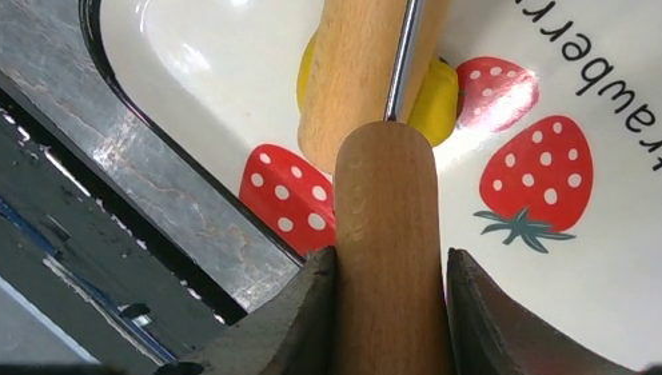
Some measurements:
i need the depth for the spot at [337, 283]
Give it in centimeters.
12.4 centimeters.
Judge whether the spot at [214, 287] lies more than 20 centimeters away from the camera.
Yes.
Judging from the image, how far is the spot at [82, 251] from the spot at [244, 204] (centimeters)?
13.0 centimeters.
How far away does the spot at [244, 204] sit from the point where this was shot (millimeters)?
295 millimeters.
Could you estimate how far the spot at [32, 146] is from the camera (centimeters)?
33.7 centimeters.
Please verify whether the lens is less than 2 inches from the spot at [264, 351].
No.
